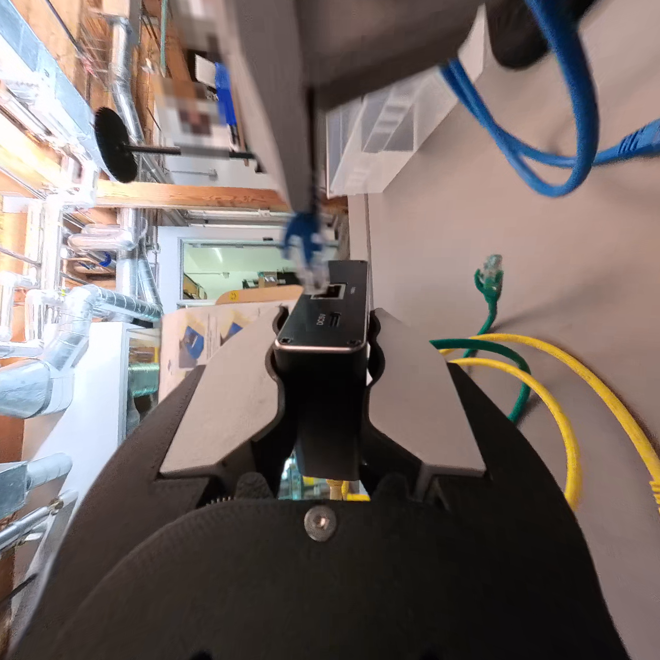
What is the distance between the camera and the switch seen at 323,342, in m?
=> 0.083 metres.
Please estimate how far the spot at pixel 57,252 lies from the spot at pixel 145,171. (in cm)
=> 152.2 centimetres.
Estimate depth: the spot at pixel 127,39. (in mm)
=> 3343 millimetres.
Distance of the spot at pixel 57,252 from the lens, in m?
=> 2.440 metres.
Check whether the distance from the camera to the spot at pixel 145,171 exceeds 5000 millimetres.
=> No.
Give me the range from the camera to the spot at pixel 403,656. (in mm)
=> 37 millimetres.
